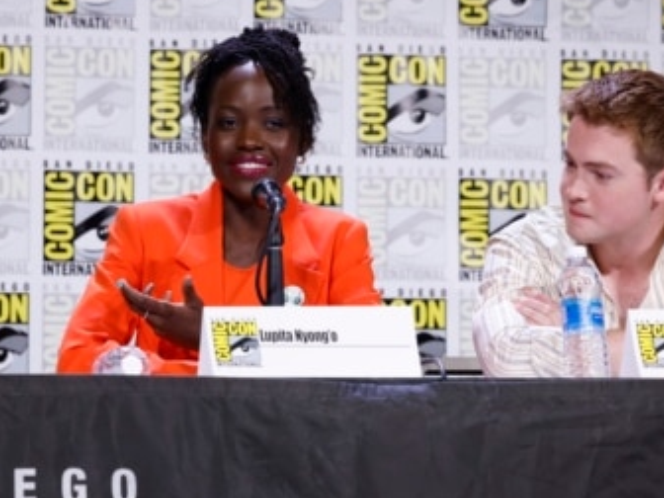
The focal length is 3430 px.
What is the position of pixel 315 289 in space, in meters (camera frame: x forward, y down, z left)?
(6.61, 0.08, 0.03)

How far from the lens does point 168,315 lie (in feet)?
18.8

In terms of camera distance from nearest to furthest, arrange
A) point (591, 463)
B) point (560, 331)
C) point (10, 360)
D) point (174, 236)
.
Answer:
point (591, 463)
point (560, 331)
point (174, 236)
point (10, 360)

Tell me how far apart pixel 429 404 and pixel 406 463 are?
0.09 meters

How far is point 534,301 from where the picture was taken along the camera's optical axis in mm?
5945

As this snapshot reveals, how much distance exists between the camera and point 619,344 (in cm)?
566

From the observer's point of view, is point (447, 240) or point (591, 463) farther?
point (447, 240)

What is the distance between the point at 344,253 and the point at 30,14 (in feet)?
7.82

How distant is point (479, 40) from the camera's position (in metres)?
9.13

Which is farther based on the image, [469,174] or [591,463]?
[469,174]

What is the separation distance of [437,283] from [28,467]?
15.5 feet

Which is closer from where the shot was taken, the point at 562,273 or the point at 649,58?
the point at 562,273

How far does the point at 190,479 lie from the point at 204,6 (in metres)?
4.68

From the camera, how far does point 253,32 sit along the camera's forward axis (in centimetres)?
728

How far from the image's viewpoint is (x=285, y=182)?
7.16 metres

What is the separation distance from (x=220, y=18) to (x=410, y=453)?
4.60 meters

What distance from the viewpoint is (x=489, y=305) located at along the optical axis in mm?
6002

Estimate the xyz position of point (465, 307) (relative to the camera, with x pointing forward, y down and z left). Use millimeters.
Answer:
(9022, 153, -350)

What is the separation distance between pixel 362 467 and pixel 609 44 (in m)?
4.83

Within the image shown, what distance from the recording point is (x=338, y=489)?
175 inches

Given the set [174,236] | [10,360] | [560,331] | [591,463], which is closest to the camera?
[591,463]

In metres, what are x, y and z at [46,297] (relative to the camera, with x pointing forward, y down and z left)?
(8.80, 0.12, 0.73)

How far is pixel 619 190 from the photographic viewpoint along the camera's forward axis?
243 inches
